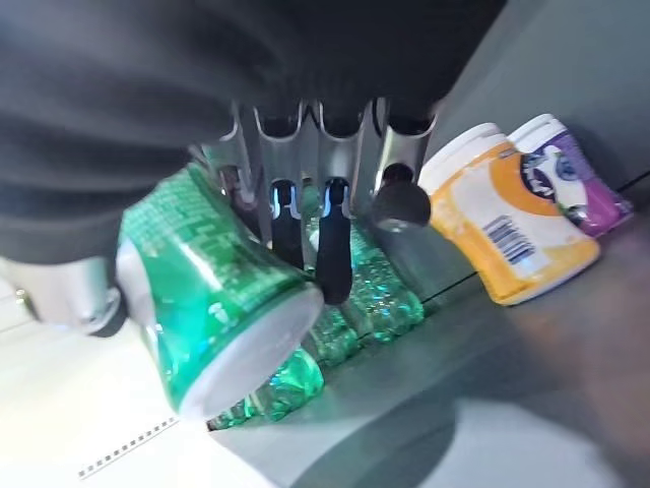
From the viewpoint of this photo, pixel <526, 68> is 0.202 m away.
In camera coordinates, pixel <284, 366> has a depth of 0.260 m.
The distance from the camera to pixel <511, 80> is 0.212 m.
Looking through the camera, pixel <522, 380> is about 0.092 m away.
